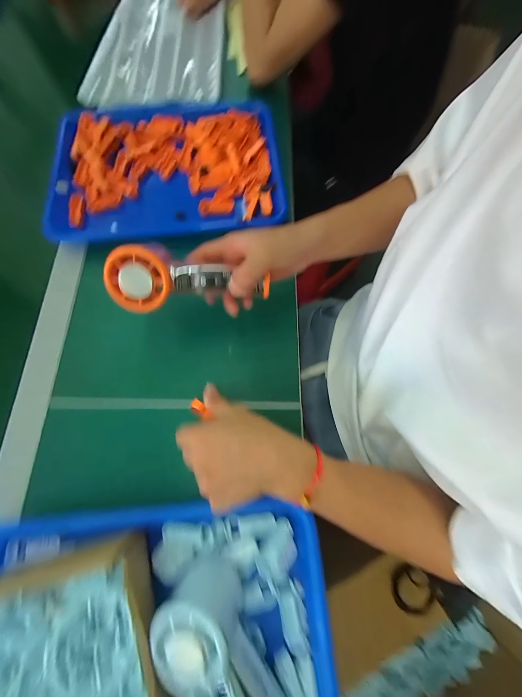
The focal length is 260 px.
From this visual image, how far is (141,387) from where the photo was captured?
1.069 ft

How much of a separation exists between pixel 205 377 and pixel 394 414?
8.99 inches

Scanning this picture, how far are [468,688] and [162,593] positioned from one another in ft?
2.406

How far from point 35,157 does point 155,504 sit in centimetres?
84.2

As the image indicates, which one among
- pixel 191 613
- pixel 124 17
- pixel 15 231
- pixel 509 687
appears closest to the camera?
pixel 191 613

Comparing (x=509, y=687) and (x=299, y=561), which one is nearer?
(x=299, y=561)

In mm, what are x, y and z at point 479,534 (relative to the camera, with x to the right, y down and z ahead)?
(157, 133, 184)

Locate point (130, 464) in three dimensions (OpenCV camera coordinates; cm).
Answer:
(-13.7, 12.2, 26.8)

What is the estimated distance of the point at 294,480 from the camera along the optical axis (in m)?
0.210

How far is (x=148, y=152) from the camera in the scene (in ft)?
1.276

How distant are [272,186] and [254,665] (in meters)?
0.534

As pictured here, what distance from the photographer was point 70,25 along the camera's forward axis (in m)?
0.543

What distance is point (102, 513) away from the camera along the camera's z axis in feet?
0.798

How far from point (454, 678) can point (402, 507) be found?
66.6cm

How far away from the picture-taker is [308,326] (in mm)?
434

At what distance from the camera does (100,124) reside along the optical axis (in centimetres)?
38.7

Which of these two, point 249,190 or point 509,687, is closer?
point 249,190

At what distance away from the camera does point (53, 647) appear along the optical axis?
0.173 metres

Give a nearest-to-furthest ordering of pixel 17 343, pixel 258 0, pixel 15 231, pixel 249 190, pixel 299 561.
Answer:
pixel 299 561 < pixel 249 190 < pixel 258 0 < pixel 15 231 < pixel 17 343

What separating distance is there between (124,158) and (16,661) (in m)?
0.531

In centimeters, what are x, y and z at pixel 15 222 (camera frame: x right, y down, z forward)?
(-69.5, -35.6, 72.6)

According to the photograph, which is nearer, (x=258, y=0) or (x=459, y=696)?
(x=459, y=696)

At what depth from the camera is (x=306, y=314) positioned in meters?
0.471
